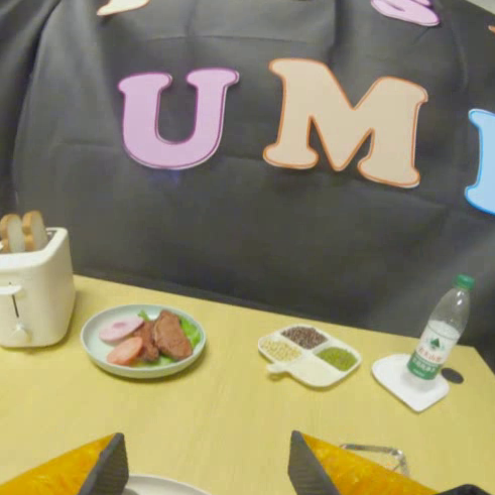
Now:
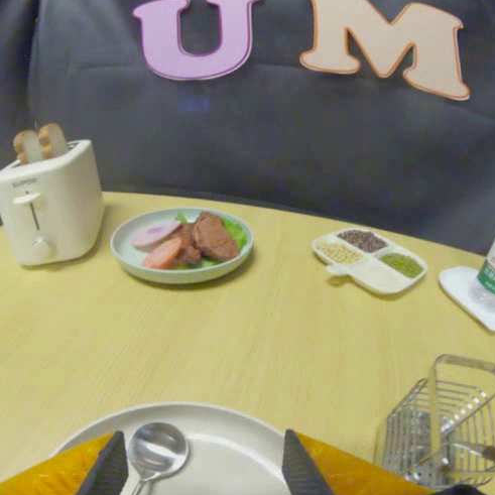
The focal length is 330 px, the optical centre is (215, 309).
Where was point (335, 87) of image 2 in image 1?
[293, 180]
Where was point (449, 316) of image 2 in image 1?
[377, 401]
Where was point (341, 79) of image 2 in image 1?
[299, 173]
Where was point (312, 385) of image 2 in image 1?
[245, 467]
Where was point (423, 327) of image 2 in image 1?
[352, 413]
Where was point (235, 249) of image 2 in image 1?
[189, 348]
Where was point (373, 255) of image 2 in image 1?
[311, 351]
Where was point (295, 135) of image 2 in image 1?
[251, 233]
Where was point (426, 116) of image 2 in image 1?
[375, 206]
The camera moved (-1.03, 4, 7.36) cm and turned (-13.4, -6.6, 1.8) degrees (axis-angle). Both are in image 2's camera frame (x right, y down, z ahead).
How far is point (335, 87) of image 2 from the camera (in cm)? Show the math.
In image 1: (293, 180)
Lens distortion: too large to triangulate
Depth by eye ≈ 43.0 cm
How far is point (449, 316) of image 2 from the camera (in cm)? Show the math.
In image 1: (377, 401)
Lens distortion: too large to triangulate
Depth by eye ≈ 36.4 cm
